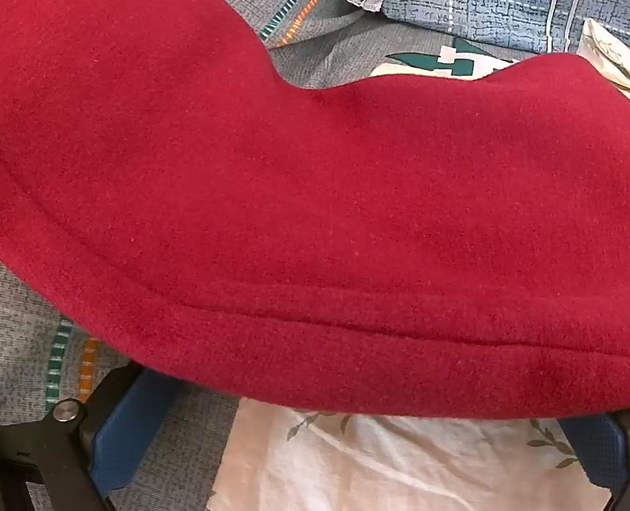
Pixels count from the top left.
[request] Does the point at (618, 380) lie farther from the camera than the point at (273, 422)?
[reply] no
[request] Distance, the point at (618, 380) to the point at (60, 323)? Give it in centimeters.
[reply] 13.1 centimeters
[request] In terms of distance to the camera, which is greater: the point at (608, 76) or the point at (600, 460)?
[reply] the point at (608, 76)
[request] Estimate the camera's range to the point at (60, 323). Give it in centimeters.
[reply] 8.8 centimeters
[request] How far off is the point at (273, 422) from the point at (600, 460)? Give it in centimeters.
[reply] 8.0 centimeters
